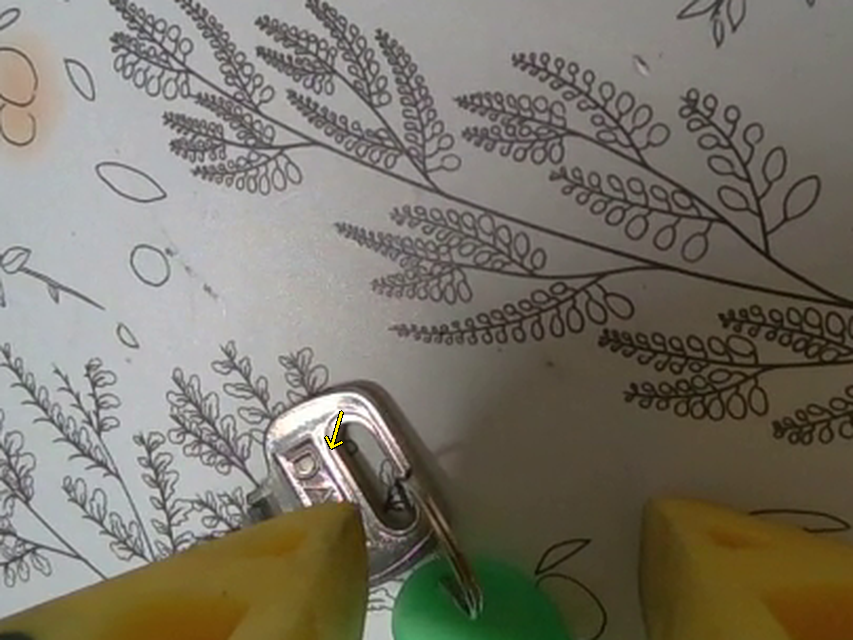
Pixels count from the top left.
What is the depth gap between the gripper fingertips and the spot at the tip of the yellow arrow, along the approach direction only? 0.013 metres
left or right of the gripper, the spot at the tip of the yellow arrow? left
